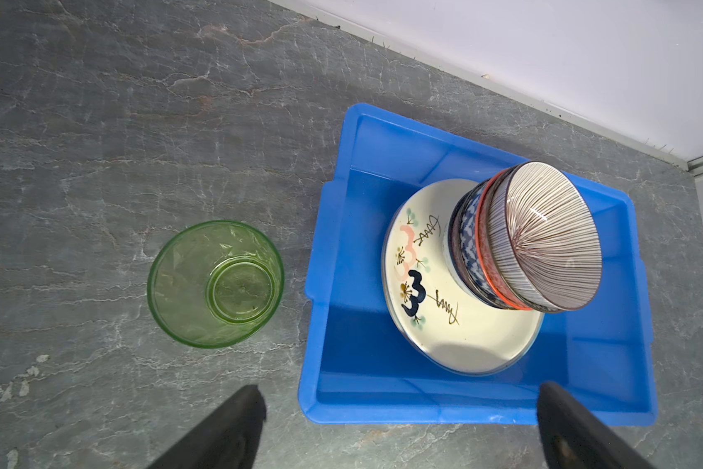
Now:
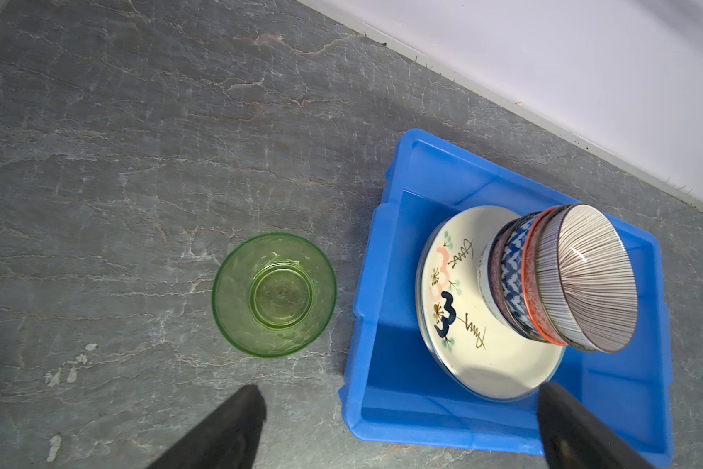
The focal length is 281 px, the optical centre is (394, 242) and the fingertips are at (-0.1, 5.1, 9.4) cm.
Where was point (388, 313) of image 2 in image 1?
[351, 296]
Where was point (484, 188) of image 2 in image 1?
[443, 160]
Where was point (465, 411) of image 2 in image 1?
[438, 388]
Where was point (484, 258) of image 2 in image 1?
[446, 230]
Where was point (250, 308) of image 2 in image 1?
[209, 305]
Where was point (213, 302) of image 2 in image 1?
[151, 298]
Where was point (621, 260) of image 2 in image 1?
[583, 217]
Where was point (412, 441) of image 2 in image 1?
[375, 421]
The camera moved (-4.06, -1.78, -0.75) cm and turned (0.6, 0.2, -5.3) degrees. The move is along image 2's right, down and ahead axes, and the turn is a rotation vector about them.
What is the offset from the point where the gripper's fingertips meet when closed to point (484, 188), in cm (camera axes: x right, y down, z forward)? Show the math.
In image 1: (443, 160)
Lens distortion: small
Without the rotation = (443, 160) rotated by (-0.6, -0.2, 5.3) degrees = (449, 168)
Parallax in x = 449 - 484 = -35 px
Pixels from centre = 449 - 394 = 55 px
Depth = (focal length × move right - pixels from centre × move ahead) / parallax = (281 × (-4.06) - 55 × (-0.75)) / (-35) = (-1140.86 - (-41.25)) / (-35) = -1099.61 / (-35) = 31.4 cm
Right of the camera ≈ 10.1 cm
Down from the camera ≈ -5.7 cm
Offset = (right, down, depth) - fingertips = (10.1, -5.7, 31.4) - (-0.1, 5.1, 9.4) = (10.2, -10.8, 22.0) cm
Would the fingertips close on that exact spot? no
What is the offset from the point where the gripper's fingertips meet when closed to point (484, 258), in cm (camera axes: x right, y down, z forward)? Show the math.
In image 1: (446, 230)
Lens distortion: small
Without the rotation = (446, 230) rotated by (-0.6, -0.2, 5.3) degrees = (446, 238)
Parallax in x = 446 - 484 = -38 px
Pixels from centre = 446 - 394 = 52 px
Depth = (focal length × move right - pixels from centre × move ahead) / parallax = (281 × (-4.06) - 52 × (-0.75)) / (-38) = (-1140.86 - (-39)) / (-38) = -1101.86 / (-38) = 29.0 cm
Right of the camera ≈ 9.3 cm
Down from the camera ≈ 1.5 cm
Offset = (right, down, depth) - fingertips = (9.3, 1.5, 29.0) - (-0.1, 5.1, 9.4) = (9.4, -3.6, 19.6) cm
Would the fingertips close on that exact spot? no
